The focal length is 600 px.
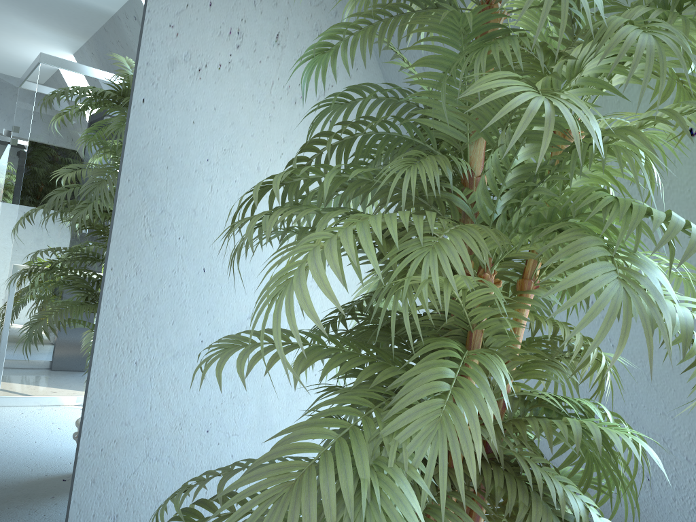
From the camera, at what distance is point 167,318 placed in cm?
183

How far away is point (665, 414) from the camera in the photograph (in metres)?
1.99

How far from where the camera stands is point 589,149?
80 centimetres

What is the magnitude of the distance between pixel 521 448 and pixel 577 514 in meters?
0.13

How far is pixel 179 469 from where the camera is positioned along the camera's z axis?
1892 millimetres

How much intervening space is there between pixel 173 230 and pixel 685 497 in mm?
1962

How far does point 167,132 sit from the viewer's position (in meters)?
1.78

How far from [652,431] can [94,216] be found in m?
1.94

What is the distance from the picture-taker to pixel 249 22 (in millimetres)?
1893

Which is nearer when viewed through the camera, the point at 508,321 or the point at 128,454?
the point at 508,321

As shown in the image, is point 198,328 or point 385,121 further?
point 198,328

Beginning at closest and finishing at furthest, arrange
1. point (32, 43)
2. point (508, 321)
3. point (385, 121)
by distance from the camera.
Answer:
1. point (508, 321)
2. point (385, 121)
3. point (32, 43)

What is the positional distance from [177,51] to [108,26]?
195 mm

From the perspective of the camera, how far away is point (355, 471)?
734 millimetres

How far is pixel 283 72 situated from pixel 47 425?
1.28 metres

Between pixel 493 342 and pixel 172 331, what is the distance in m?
1.15

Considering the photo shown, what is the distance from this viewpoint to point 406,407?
84 cm

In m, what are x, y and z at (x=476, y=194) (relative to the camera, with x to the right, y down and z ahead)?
(0.20, -0.11, 0.95)

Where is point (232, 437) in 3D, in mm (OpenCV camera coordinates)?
(-382, 581, 1986)

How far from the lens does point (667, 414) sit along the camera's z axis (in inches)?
78.0

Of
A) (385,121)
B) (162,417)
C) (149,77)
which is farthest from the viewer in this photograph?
(162,417)

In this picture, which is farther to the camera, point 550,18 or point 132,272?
point 132,272

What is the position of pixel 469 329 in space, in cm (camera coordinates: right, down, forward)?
(20, 11, 99)
